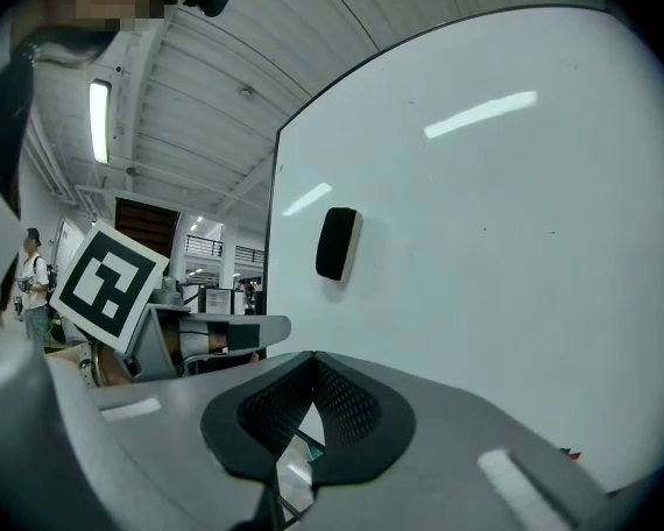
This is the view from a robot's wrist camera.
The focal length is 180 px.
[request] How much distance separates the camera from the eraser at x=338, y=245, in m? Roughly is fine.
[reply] 0.25 m from the camera.
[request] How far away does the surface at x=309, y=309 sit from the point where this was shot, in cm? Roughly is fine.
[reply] Around 29 cm.
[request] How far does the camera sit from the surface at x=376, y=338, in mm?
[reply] That's 208 mm.
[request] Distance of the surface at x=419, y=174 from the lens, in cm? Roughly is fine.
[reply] Roughly 20 cm.
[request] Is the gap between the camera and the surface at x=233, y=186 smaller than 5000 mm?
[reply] yep
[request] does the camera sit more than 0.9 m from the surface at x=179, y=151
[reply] yep
